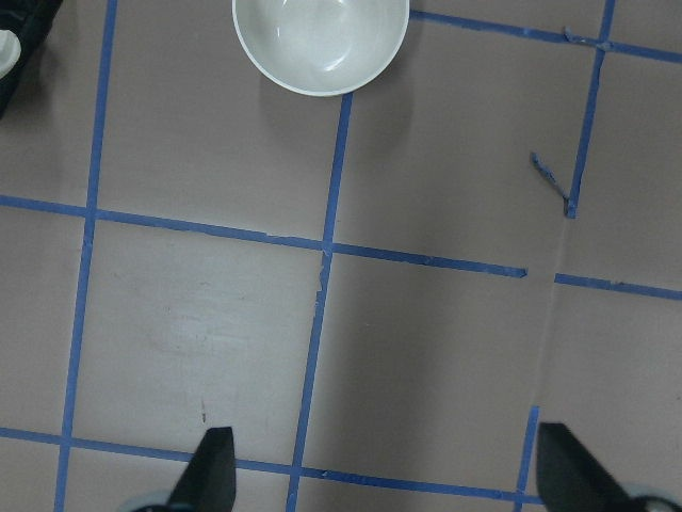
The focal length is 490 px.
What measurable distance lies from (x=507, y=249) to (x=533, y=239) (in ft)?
0.091

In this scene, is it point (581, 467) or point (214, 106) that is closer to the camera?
point (581, 467)

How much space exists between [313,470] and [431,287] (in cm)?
22.9

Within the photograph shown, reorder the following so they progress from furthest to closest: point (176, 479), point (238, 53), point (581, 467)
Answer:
point (176, 479), point (238, 53), point (581, 467)

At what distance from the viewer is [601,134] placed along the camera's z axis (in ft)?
1.642

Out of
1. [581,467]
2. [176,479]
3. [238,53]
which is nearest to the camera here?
[581,467]

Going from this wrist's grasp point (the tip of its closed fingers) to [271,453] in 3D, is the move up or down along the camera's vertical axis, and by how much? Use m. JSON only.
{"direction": "down", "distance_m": 0.148}

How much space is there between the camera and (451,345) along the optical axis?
51.3cm

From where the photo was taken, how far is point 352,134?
495 mm

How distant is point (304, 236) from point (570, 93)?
305mm

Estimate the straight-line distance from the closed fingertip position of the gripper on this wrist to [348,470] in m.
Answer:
0.399

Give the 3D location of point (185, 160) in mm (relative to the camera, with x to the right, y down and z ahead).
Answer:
(-157, -97, 493)

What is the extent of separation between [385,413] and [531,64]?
38.5 cm

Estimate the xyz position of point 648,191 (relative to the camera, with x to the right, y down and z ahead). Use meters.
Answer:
(0.312, -0.068, 0.506)

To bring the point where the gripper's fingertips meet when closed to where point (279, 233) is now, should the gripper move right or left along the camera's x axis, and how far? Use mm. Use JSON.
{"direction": "left", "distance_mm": 77}

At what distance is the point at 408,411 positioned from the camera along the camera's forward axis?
0.519m

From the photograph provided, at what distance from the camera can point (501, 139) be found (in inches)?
19.62

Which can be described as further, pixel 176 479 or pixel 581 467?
pixel 176 479

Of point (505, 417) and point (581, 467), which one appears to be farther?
point (505, 417)

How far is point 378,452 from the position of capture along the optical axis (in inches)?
20.54

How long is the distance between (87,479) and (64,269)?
0.727 ft

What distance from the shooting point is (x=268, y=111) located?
49.1cm

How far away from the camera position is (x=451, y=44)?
19.31 inches

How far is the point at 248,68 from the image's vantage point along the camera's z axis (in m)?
0.488

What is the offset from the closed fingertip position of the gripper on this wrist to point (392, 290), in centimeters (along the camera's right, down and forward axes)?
(3.8, -2.4, 34.8)

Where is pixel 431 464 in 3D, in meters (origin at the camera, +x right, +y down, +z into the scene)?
(0.092, 0.219, 0.524)

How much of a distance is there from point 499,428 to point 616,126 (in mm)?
333
